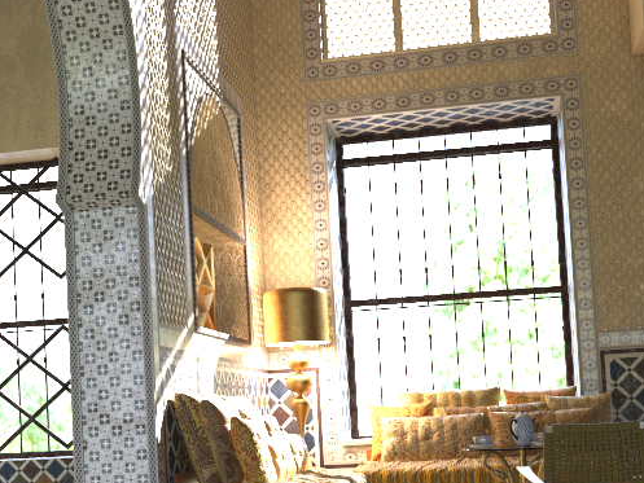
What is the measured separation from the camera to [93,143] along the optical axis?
9.36 m

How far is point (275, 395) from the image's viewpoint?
13.9 meters

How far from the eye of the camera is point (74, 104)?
9.45 m

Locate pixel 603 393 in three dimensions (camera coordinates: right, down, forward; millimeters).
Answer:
(3247, 1760, 13358)

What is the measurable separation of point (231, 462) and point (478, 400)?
463 cm

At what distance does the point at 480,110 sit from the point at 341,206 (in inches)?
84.7

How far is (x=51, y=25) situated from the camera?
940 centimetres

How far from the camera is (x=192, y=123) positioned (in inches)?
439

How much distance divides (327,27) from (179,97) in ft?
14.6

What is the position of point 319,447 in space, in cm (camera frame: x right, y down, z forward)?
(-3, 249, 1374)

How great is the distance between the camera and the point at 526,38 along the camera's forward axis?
14.1m

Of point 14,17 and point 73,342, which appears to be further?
point 14,17

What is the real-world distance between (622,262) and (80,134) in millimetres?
6938

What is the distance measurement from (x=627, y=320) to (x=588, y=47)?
10.7 feet

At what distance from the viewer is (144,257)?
9.17 m

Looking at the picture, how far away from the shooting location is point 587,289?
13.6 meters

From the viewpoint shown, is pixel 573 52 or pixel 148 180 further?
pixel 573 52

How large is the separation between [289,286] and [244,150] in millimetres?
1778

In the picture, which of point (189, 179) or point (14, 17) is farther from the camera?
point (14, 17)

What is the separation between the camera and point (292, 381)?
12992 millimetres

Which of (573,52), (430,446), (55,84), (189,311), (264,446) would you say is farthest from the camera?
(55,84)

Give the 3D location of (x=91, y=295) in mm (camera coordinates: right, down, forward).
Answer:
(-1869, 439, 9216)

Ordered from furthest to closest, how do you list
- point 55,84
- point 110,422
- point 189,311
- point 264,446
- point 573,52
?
point 55,84 → point 573,52 → point 189,311 → point 264,446 → point 110,422
